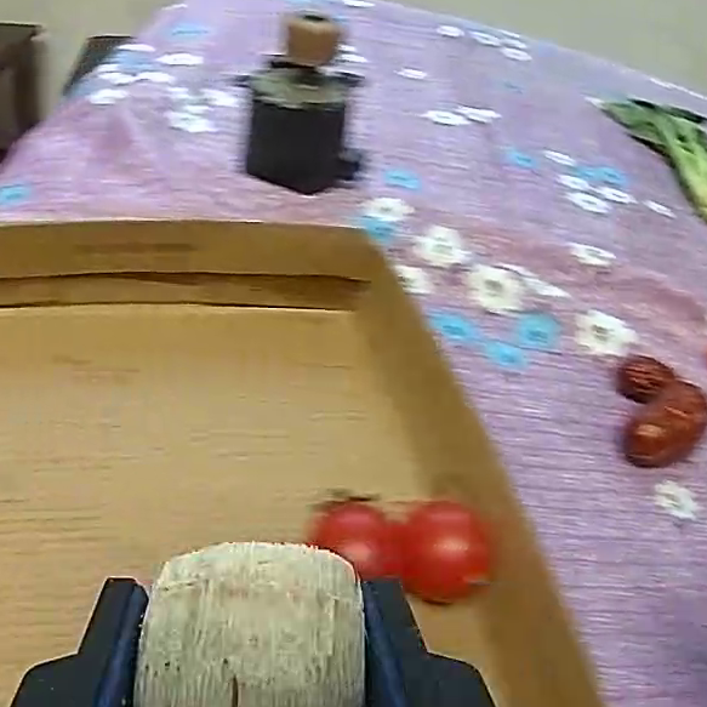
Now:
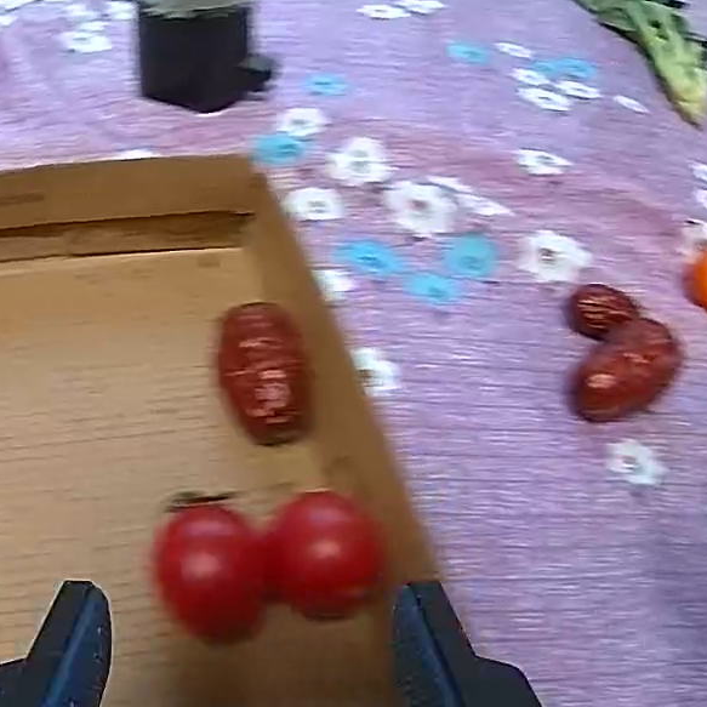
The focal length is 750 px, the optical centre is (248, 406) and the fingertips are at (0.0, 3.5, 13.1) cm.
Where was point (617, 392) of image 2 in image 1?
[663, 440]
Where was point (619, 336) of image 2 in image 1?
[660, 399]
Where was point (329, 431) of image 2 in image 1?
[439, 463]
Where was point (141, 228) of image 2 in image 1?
[266, 285]
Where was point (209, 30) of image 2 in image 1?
[317, 122]
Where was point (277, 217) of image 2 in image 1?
[390, 285]
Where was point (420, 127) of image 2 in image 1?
[486, 221]
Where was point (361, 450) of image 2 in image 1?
[471, 472]
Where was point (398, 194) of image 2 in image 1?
[475, 275]
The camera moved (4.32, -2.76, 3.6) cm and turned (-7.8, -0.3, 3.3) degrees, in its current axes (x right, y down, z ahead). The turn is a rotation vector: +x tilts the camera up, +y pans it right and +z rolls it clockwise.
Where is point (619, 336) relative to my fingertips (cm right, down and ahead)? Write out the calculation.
Match in image 1: (660, 399)
Lens distortion: significant, but it mostly cancels in the depth
With the camera's turn undone = (660, 399) rotated by (7.8, 0.3, -3.3) degrees = (666, 272)
Shift in y = 272 - 336 = -64 px
Pixels from centre = 272 - 406 = -134 px
Depth = (focal length * move down - pixels from centre * move ahead) / shift = (750 * (-2.76) - (-134) * 3.6) / (-64) = (-2070 - (-482.4)) / (-64) = -1587.6 / (-64) = 24.8 cm
Right of the camera ~ 13.5 cm
Down from the camera ~ -2.6 cm
Offset = (right, down, depth) - fingertips = (13.5, -2.6, 24.8) - (0.0, 3.5, 13.1) = (13.5, -6.1, 11.7) cm
Is that point where the fingertips would close? no
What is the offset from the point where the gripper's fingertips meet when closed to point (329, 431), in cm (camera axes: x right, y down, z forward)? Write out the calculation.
Match in image 1: (439, 463)
Lens distortion: small
With the camera's turn undone = (439, 463) rotated by (7.8, 0.3, -3.3) degrees = (443, 350)
Shift in x = 443 - 329 = 114 px
Pixels from centre = 443 - 248 = 195 px
Depth = (focal length * move right - pixels from centre * move ahead) / shift = (750 * 4.32 - 195 * 3.6) / 114 = (3240 - 702) / 114 = 2538 / 114 = 22.3 cm
Right of the camera = (x - centre x) * depth / focal length = (329 - 248) * 22.3 / 750 = 2.4 cm
Down from the camera = (y - centre y) * depth / focal length = (431 - 406) * 22.3 / 750 = 0.7 cm
Offset = (right, down, depth) - fingertips = (2.4, 0.7, 22.3) - (0.0, 3.5, 13.1) = (2.4, -2.8, 9.2) cm
Is that point where the fingertips would close? no
